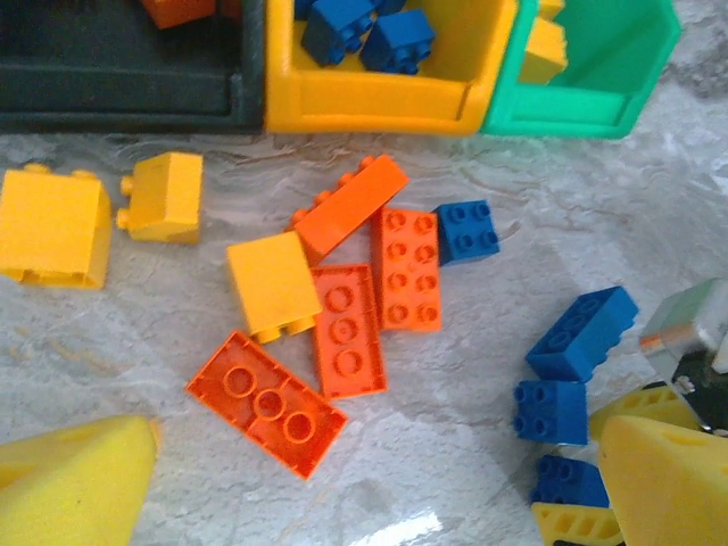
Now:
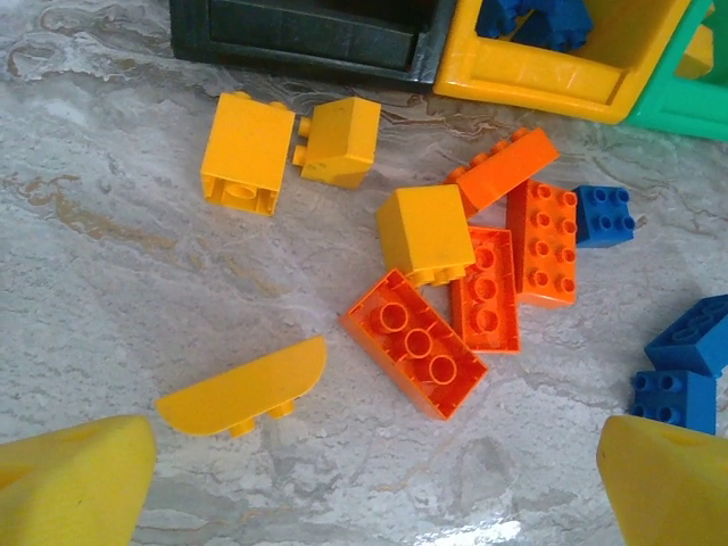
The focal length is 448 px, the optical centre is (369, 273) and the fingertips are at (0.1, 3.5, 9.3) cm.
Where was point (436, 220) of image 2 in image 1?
[273, 274]
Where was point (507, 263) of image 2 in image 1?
[368, 298]
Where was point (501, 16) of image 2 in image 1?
[338, 37]
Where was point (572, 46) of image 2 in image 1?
[417, 58]
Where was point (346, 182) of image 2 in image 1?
[184, 238]
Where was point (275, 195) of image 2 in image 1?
[90, 273]
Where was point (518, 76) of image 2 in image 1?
[354, 104]
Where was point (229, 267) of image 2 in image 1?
[57, 353]
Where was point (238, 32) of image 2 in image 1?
[24, 99]
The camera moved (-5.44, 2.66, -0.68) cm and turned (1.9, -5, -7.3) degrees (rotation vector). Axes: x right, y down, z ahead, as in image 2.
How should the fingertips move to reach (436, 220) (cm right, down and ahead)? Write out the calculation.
In image 1: (273, 274)
Lens distortion: small
With the camera's turn undone = (273, 274) rotated by (-1.9, 5, 7.3) degrees = (313, 279)
Shift in x = 313 - 436 = -123 px
Pixels from centre = 313 - 369 = -56 px
Depth = (focal length * move right - pixels from centre * move ahead) / shift = (448 * (-5.44) - (-56) * (-0.68)) / (-123) = (-2437.12 - 38.08) / (-123) = -2475.2 / (-123) = 20.1 cm
Right of the camera = (x - centre x) * depth / focal length = (436 - 369) * 20.1 / 448 = 3.0 cm
Down from the camera = (y - centre y) * depth / focal length = (220 - 273) * 20.1 / 448 = -2.4 cm
Offset = (right, down, depth) - fingertips = (3.0, -2.4, 20.1) - (0.1, 3.5, 9.3) = (2.9, -5.9, 10.8) cm
Between the fingers? no
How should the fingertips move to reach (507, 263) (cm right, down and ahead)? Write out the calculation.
In image 1: (368, 298)
Lens distortion: small
With the camera's turn undone = (368, 298) rotated by (-1.9, 5, 7.3) degrees = (403, 315)
Shift in x = 403 - 507 = -104 px
Pixels from centre = 403 - 369 = 34 px
Depth = (focal length * move right - pixels from centre * move ahead) / shift = (448 * (-5.44) - 34 * (-0.68)) / (-104) = (-2437.12 - (-23.12)) / (-104) = -2414 / (-104) = 23.2 cm
Right of the camera = (x - centre x) * depth / focal length = (507 - 369) * 23.2 / 448 = 7.1 cm
Down from the camera = (y - centre y) * depth / focal length = (263 - 273) * 23.2 / 448 = -0.5 cm
Offset = (right, down, depth) - fingertips = (7.1, -0.5, 23.2) - (0.1, 3.5, 9.3) = (7.0, -4.0, 13.9) cm
Between the fingers? no
